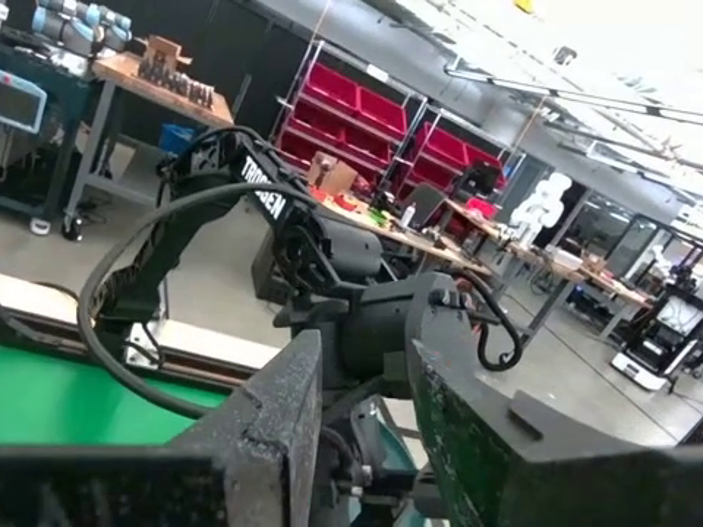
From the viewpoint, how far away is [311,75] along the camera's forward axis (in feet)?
13.004

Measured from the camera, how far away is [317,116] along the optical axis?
404.9cm

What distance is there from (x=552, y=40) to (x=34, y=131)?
4.190 metres

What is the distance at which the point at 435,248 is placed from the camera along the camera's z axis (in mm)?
3453

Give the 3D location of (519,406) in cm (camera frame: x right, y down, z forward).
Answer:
(2.4, 2.1, 7.1)

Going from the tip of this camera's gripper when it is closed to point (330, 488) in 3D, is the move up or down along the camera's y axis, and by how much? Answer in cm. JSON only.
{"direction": "down", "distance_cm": 11.6}

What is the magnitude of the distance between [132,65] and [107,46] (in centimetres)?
20.7

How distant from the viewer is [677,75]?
401.9 cm

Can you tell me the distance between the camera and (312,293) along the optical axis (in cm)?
33.1

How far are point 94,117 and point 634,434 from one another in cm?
434.8

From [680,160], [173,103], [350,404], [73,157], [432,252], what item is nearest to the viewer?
[350,404]

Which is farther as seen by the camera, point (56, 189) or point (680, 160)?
point (680, 160)

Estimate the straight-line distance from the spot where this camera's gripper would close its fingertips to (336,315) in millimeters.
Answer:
220

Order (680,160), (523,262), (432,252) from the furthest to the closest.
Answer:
(680,160)
(523,262)
(432,252)

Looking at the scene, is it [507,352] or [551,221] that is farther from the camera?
[507,352]

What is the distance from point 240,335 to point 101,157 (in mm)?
1264

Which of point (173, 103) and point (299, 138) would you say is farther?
point (299, 138)

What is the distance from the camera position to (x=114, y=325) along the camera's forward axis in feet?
2.202

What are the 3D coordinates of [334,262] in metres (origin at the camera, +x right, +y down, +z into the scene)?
(-0.013, 0.000, 0.340)

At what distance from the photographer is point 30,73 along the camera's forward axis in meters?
2.045

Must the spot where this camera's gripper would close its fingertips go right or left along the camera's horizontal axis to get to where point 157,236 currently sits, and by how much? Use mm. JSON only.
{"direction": "left", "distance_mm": 243}

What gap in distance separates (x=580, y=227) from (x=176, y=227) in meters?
5.866

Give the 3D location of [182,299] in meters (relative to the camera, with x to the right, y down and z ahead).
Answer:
(-0.930, 0.197, 2.532)

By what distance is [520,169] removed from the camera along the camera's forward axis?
17.509ft

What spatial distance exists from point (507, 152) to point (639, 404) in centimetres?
269.0

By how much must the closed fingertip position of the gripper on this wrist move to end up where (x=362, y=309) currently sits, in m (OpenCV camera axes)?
(0.005, 0.011, 0.203)

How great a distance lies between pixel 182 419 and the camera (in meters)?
0.680
